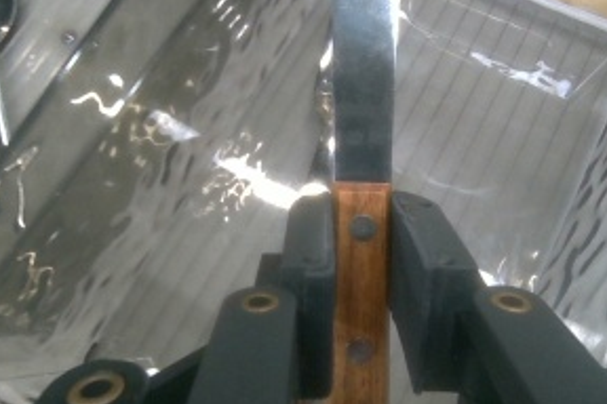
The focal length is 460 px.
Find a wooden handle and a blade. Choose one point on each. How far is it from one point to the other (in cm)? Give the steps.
Wooden handle: pixel (359, 398), depth ≈ 8.7 cm
Blade: pixel (355, 24), depth ≈ 8.4 cm
Gap across the image ≈ 7.0 cm
Depth gap = 8.7 - 8.4 = 0.3 cm
Total distance = sqrt(gap across the image^2 + depth gap^2) = sqrt(7.0^2 + 0.3^2) = 7.0 cm
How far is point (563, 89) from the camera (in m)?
0.215
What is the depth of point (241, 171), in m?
0.209
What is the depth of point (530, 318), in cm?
6.4
